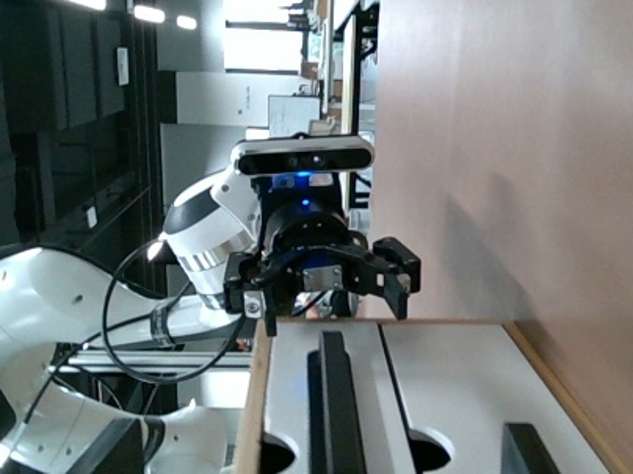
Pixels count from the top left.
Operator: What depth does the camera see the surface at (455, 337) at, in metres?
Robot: 0.45 metres
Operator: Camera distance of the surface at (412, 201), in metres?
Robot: 0.95 metres
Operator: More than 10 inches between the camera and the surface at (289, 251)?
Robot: yes
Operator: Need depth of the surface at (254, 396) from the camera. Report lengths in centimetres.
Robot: 37 centimetres
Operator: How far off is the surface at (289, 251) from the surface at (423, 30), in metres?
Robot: 0.53 metres
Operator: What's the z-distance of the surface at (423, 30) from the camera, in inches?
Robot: 34 inches
